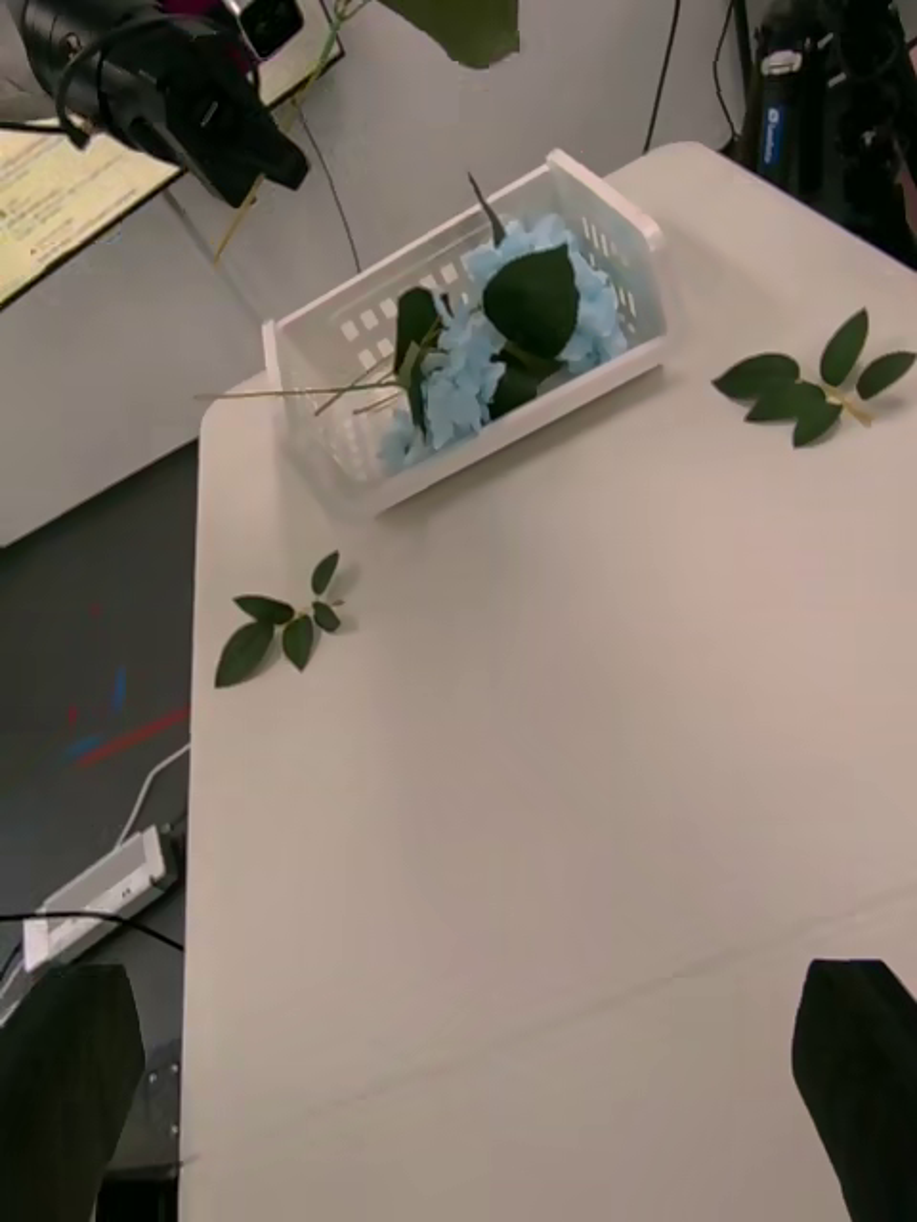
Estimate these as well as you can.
Give me the range from the camera to the dark leaf located at <243, 652>.
(a) 105.7 centimeters
(b) 28.7 centimeters
(c) 44.3 centimeters
(d) 68.4 centimeters
(d)
Whats the length of the dark leaf located at <243, 652>
(a) 6.4 centimeters
(b) 4.3 centimeters
(c) 9.5 centimeters
(a)
